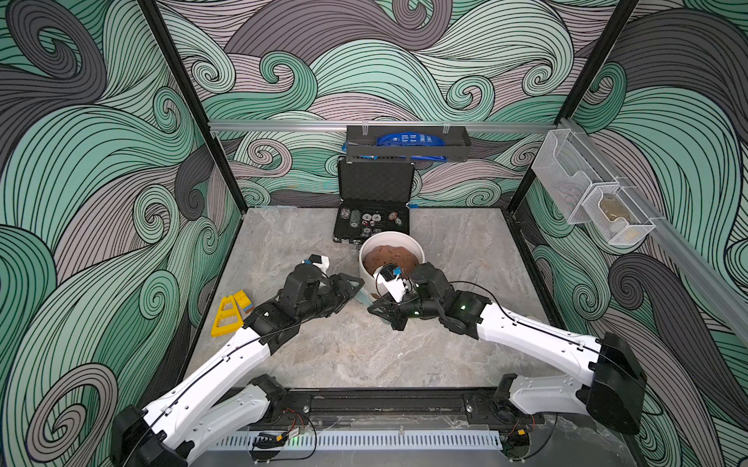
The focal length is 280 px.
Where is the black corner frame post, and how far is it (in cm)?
(236, 195), 119.5 cm
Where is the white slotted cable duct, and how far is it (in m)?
(362, 439), 0.710 m
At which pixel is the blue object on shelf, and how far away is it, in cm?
(383, 140), 94.9 cm
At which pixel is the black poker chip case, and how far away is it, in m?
(375, 195), 1.179 m
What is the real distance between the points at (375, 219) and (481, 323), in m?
0.714
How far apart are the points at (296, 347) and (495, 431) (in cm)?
58.0
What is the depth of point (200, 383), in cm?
43.6
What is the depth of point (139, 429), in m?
0.425
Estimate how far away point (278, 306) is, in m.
0.572
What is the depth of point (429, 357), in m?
0.838
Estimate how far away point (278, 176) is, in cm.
115.9
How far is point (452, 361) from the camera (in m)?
0.828
